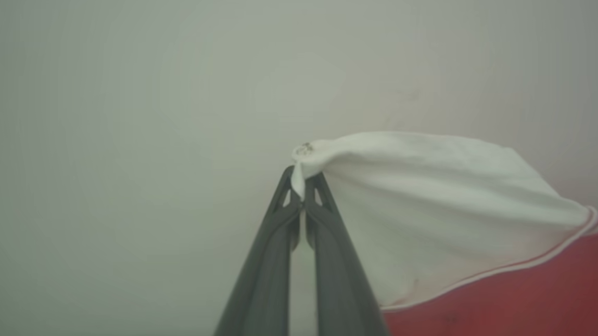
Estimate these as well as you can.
### Find the distance between point x=198, y=273 and the camera.
[A] 36.1 centimeters
[B] 18.6 centimeters
[C] 70.2 centimeters
A

### Of point x=191, y=279 and point x=141, y=131, which is a longer way from the camera?
[A] point x=191, y=279
[B] point x=141, y=131
A

### Report the depth value at point x=110, y=237.
[A] 60.4 centimeters
[B] 104.1 centimeters
[C] 35.0 centimeters
C

### Is point x=323, y=107 in excess of 20 centimeters from the lens?
[A] Yes
[B] No
A

### How far is point x=106, y=245 from me, looking through this camera?
[A] 35.5 centimeters
[B] 23.2 centimeters
A

